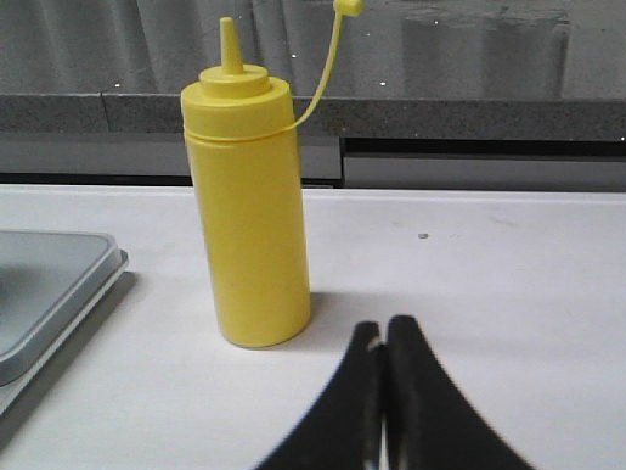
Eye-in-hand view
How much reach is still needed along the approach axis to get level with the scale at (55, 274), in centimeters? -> 26.6cm or so.
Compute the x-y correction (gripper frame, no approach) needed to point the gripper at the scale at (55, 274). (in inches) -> Shift 9.0in to the left and 4.7in down.
